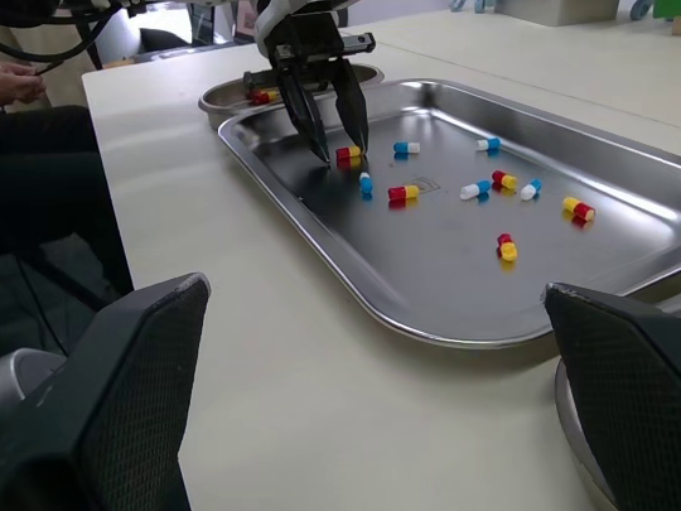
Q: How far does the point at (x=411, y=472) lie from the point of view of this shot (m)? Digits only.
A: 0.153
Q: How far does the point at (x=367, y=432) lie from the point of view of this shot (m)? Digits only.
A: 0.167
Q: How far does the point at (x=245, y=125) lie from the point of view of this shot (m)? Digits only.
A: 0.394
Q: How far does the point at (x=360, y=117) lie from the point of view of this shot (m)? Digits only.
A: 0.363
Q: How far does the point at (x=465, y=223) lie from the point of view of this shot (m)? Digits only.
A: 0.277
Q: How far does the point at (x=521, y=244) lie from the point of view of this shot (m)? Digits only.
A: 0.255
